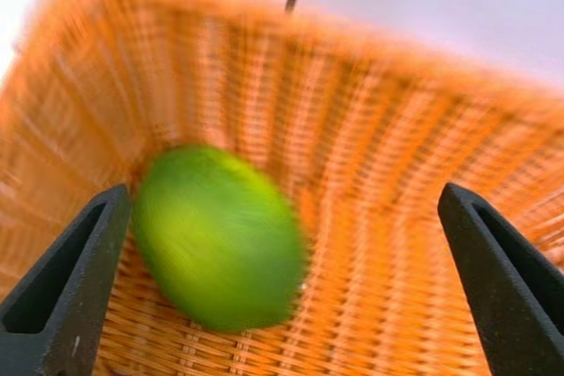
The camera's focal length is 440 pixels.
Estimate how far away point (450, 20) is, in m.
0.320
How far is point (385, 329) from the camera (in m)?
0.227
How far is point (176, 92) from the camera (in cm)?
20.9
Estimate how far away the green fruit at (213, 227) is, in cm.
18.6
